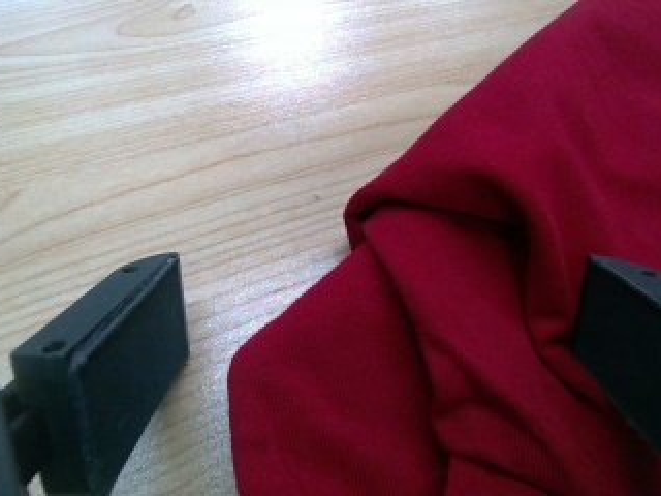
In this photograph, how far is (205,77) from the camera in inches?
5.74

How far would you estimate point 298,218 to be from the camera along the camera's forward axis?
4.73 inches

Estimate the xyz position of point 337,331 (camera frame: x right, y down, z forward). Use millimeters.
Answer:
(1, 15, 80)

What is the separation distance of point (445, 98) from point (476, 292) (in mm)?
85

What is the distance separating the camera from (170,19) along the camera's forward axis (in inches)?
6.30

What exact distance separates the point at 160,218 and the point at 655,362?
0.365ft

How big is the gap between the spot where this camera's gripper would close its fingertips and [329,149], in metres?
0.043

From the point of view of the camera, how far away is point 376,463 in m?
0.072

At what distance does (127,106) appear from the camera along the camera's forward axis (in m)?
0.139

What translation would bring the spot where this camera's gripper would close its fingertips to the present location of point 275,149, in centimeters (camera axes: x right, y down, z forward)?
(-2.8, -3.6, 1.8)

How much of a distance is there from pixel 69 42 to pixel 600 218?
169mm

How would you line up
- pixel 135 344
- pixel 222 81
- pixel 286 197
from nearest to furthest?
pixel 135 344 < pixel 286 197 < pixel 222 81

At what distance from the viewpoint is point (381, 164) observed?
0.425 ft

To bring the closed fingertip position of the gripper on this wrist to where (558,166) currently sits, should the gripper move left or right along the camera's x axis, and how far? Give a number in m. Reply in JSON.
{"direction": "right", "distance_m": 0.033}

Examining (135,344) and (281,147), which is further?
(281,147)

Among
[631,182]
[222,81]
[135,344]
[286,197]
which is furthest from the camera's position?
[222,81]

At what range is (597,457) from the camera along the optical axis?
0.070 meters

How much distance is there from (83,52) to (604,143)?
6.25 inches

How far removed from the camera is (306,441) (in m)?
0.074

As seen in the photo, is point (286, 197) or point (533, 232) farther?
point (286, 197)

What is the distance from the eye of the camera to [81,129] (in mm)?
134

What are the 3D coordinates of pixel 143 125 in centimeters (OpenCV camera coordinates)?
(-5.6, -3.7, 13.5)

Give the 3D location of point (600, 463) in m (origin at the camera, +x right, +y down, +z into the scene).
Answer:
(0.043, 0.035, 0.070)

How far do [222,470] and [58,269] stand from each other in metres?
0.063

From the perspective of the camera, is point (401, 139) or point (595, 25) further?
point (401, 139)

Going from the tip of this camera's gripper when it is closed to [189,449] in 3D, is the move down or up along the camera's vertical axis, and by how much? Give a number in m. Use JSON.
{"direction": "down", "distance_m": 0.034}

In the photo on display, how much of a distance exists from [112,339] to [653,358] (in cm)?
8.1
